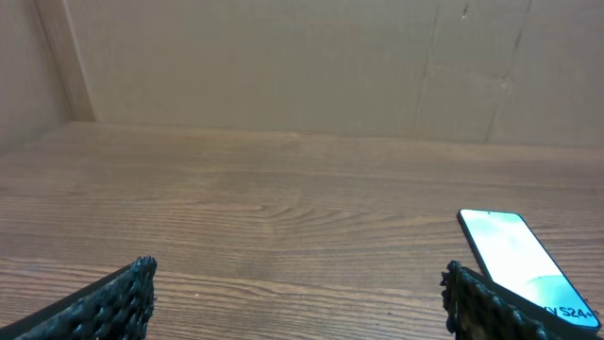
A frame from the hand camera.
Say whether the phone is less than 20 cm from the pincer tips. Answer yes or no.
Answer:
No
